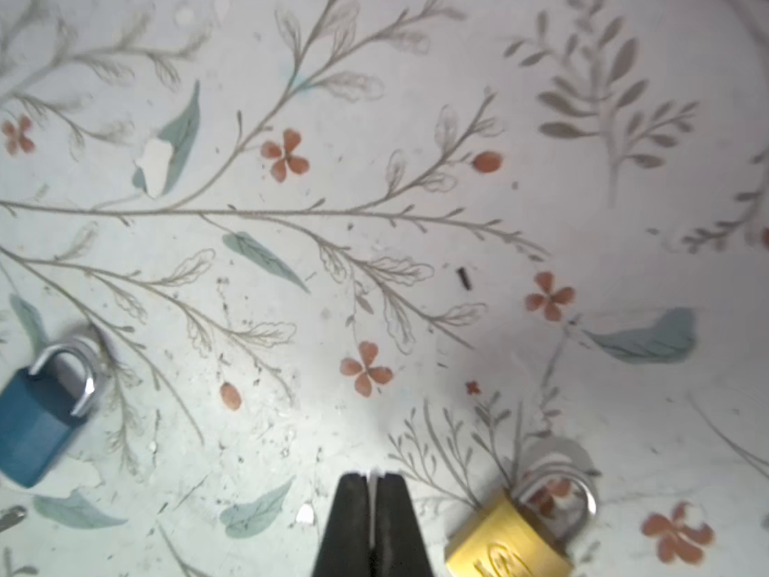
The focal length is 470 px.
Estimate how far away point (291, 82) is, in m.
0.136
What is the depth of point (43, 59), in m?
0.145
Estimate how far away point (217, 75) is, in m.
0.138
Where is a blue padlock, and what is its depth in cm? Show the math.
Pixel: (34, 419)
Edge pixels: (10, 381), (76, 432)
Size in pixels = sqrt((76 - 10)^2 + (432 - 381)^2) = 83 px
True size: about 2.4 cm
Depth = focal length * true size / size in pixels = 470 * 2.4 / 83 = 13.6 cm
